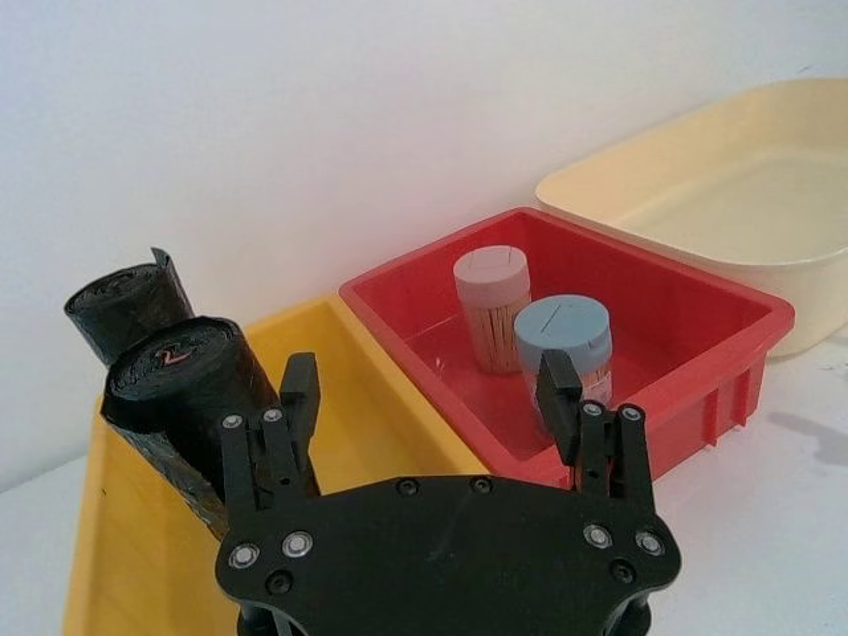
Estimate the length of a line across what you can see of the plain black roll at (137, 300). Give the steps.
Actual size: about 5.0 cm
Edges: (82, 335), (176, 277)
Size in the image = sqrt((176 - 82)^2 + (335 - 277)^2) = 110 px
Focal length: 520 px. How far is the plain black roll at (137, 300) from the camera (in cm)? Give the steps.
Distance from the camera = focal length * actual size / size in the image = 520 * 5.0 / 110 = 23.6 cm
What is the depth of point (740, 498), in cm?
27.4
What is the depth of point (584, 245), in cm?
40.3
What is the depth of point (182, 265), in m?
0.412
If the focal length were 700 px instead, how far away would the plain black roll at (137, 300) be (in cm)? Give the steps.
Distance from the camera = focal length * actual size / size in the image = 700 * 5.0 / 110 = 31.8 cm
